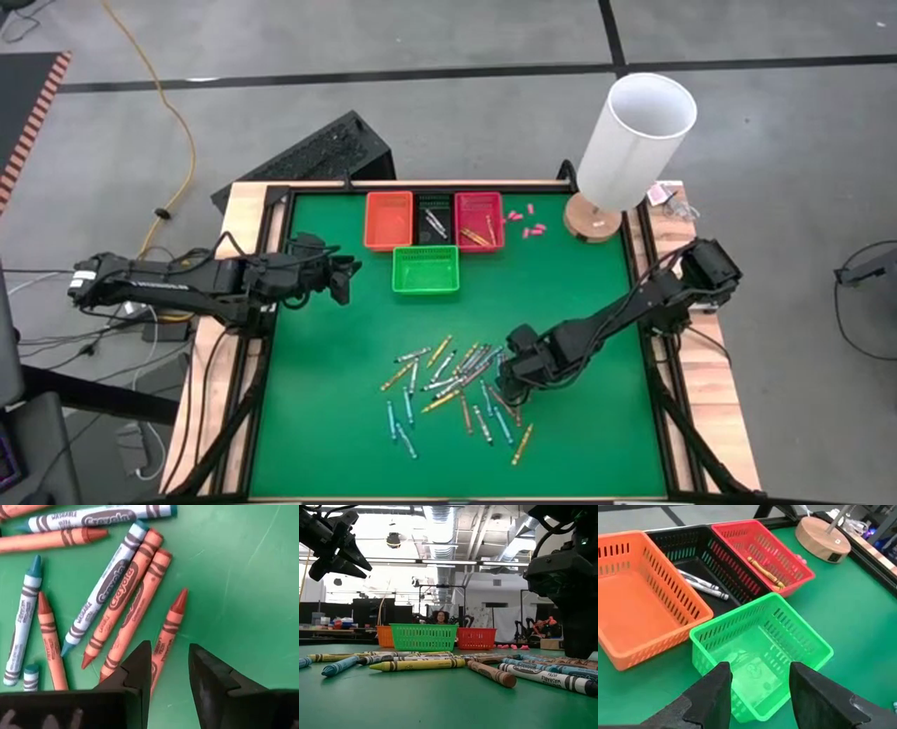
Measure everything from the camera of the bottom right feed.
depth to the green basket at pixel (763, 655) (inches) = 13.7
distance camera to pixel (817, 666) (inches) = 11.7
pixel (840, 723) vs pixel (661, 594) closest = pixel (840, 723)
